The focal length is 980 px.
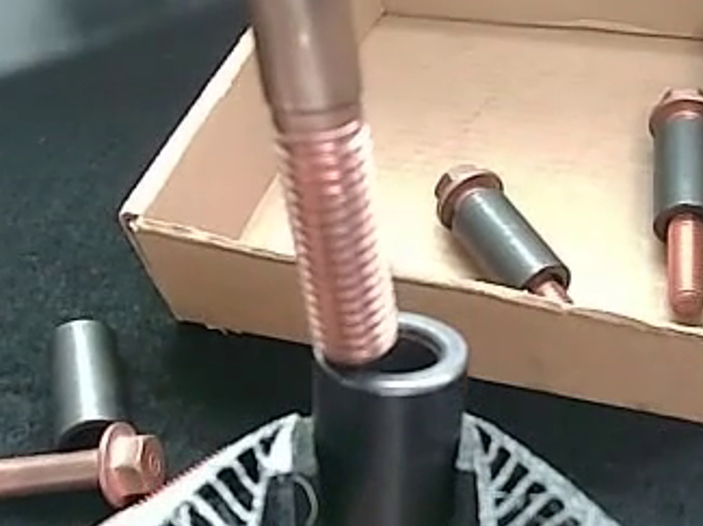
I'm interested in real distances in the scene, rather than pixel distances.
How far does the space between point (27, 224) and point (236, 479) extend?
0.25 m

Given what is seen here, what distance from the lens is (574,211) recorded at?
29.1 centimetres

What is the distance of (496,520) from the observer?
106 millimetres

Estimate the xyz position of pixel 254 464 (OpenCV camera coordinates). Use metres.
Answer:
(-0.011, 0.024, 0.116)

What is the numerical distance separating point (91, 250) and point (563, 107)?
16.1cm

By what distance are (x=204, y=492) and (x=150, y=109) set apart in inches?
11.05

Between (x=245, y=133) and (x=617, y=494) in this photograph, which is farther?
(x=245, y=133)

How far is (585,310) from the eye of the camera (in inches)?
8.63

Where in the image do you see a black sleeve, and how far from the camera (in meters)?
(383,477), 0.108 meters

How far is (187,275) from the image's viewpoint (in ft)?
0.87

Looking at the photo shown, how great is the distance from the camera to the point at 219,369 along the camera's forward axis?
278mm

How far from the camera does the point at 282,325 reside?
0.898 ft

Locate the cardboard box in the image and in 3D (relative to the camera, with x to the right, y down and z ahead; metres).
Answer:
(567,356), at (0.053, 0.023, 0.236)

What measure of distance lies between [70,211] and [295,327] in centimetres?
10.9

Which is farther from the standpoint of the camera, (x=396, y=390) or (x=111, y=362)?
(x=111, y=362)

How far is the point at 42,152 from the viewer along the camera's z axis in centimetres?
36.3

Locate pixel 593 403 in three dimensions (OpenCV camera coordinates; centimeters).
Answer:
(6.4, 3.7, 25.6)

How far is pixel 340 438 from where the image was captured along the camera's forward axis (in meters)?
0.11

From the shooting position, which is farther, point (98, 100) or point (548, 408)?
point (98, 100)
